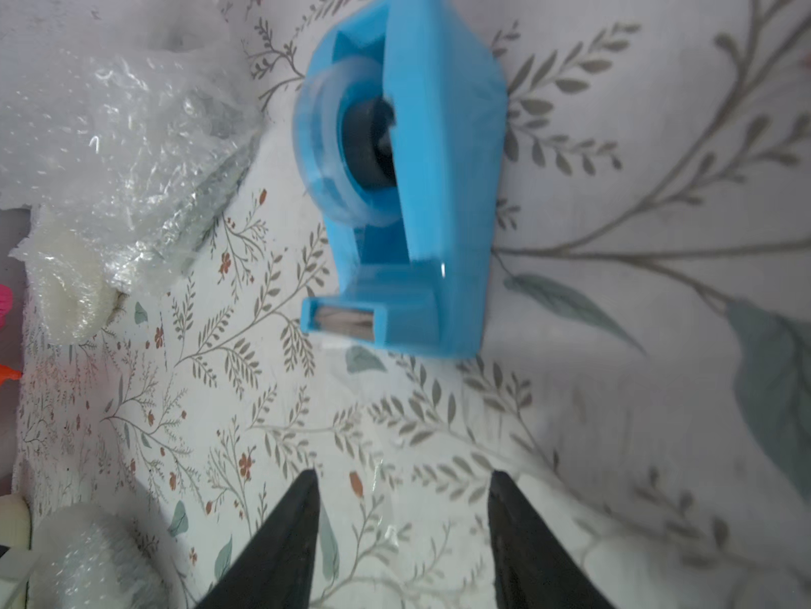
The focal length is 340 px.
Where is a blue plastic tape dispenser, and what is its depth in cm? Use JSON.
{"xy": [402, 106], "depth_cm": 8.9}
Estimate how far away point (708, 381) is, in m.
0.082
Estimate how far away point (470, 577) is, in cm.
11.4
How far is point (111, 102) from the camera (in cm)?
15.8
